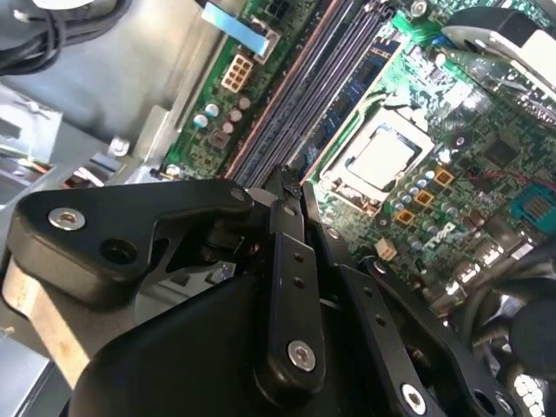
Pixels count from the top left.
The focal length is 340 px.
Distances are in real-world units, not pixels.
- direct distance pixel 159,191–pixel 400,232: 0.21m
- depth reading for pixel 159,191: 0.09m
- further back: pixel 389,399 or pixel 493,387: Pixel 493,387
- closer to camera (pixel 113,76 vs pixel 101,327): Pixel 101,327
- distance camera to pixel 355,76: 0.20m
